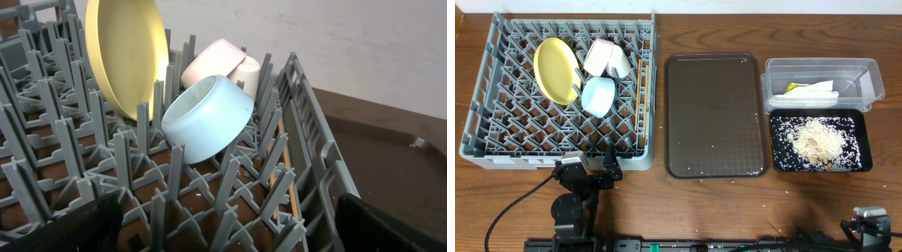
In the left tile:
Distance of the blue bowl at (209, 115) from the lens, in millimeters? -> 224 mm
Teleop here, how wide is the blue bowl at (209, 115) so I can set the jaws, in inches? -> 3.9 in
